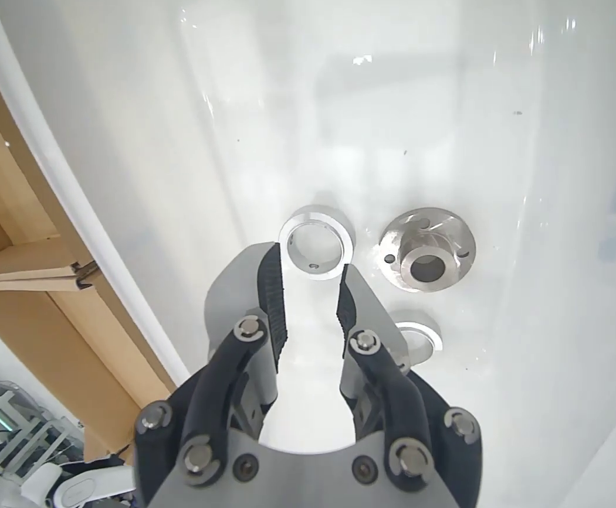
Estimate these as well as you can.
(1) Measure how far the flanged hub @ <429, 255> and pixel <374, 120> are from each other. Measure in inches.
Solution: 3.1
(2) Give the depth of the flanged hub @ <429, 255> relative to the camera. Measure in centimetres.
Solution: 15.8
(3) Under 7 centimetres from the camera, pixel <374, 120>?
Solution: no
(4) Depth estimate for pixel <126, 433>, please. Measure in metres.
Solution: 0.393
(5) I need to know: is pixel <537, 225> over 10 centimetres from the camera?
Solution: yes
